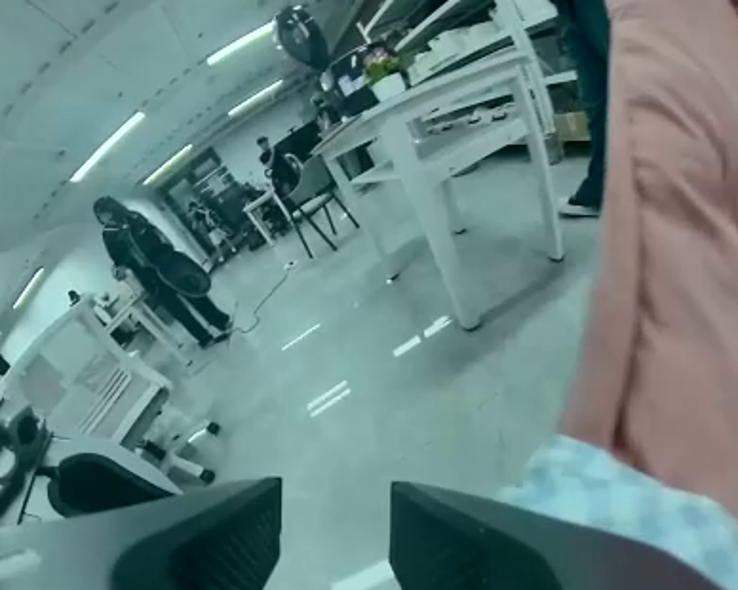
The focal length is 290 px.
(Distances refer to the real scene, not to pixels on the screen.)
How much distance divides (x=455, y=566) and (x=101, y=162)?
5.487 m

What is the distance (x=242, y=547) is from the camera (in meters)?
0.056

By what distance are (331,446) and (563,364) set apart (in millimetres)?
799

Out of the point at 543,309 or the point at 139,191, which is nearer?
the point at 543,309

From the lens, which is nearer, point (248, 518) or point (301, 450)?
point (248, 518)

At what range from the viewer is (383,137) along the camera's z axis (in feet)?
2.440

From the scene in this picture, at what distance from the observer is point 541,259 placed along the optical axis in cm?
119.4

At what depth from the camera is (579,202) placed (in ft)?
4.508

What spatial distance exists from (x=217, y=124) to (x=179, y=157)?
3.115 feet

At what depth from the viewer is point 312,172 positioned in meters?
2.383

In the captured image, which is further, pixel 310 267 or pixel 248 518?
pixel 310 267

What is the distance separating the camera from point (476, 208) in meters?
1.931

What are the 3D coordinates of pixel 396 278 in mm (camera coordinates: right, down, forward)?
(159, -94, 1657)

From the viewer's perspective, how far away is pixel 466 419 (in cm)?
77.1

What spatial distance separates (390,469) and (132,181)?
20.654 ft

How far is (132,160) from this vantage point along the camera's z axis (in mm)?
3842

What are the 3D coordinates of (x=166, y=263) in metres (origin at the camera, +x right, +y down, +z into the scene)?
(-1.643, -0.305, 2.030)
